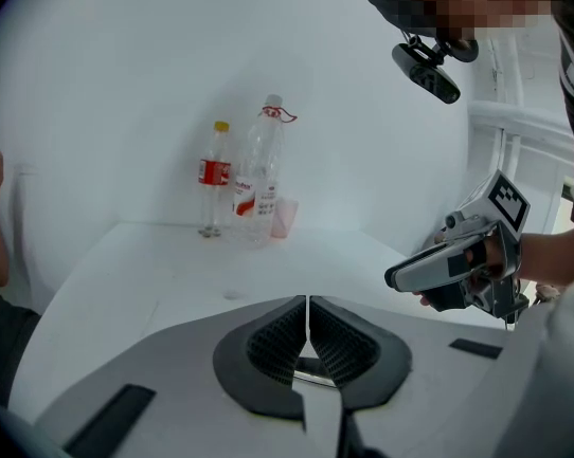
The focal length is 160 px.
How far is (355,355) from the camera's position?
0.065m

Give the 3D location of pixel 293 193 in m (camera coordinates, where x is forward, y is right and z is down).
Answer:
(0.466, 0.019, -0.107)

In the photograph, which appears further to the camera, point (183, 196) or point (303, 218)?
point (303, 218)

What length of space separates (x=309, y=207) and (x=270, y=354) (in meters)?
0.455

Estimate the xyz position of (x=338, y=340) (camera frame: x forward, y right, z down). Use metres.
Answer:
(0.077, 0.027, 0.062)

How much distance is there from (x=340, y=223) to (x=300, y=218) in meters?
0.165

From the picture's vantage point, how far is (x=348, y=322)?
7.2cm

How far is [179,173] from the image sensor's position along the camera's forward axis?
341 mm

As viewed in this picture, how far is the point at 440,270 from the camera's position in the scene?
11.3 centimetres

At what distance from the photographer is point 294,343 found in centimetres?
9.5

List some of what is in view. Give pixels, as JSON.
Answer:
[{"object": "pink cup", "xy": [283, 218]}]

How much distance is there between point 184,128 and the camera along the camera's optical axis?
0.304 m

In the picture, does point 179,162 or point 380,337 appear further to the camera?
point 179,162

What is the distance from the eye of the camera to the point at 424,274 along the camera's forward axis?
0.401 feet

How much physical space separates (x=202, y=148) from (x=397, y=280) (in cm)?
44.1

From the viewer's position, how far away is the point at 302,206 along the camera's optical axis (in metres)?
0.493

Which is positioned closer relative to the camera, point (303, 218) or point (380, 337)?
point (380, 337)
